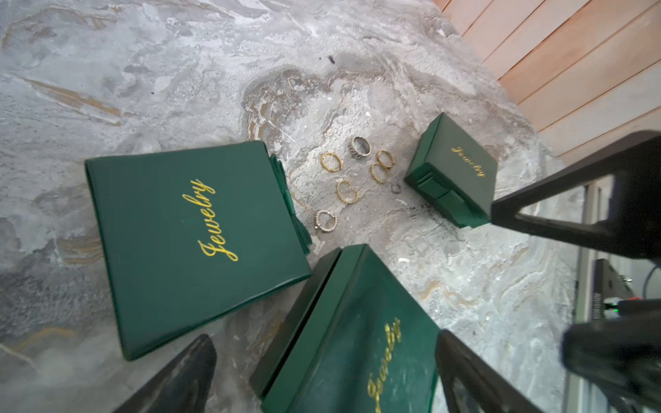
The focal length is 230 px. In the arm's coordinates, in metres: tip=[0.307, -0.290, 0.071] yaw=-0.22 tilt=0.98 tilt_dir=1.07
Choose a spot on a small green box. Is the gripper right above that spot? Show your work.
Small green box: at (453, 169)
Where the gripper would land: (288, 338)
Error right in the picture ≈ 0.135 m
Error up in the picture ≈ 0.129 m
Picture right, in the arm's axes = (cos(yaw), sin(yaw)) = (cos(-0.22), sin(-0.22)) = (0.976, -0.218)
Picture up, in the arm's axes = (-sin(yaw), cos(yaw)) = (0.218, 0.976)
Move = error right × picture right + error up × picture up = 0.135 × (0.976, -0.218) + 0.129 × (0.218, 0.976) = (0.160, 0.096) m
Goal = tip + move = (0.307, -0.290) + (0.160, 0.096) = (0.467, -0.194) m
Distance to move = √(0.160² + 0.096²) = 0.187 m
Lined up (within 0.02 m)? 0.187 ≥ 0.02, so no
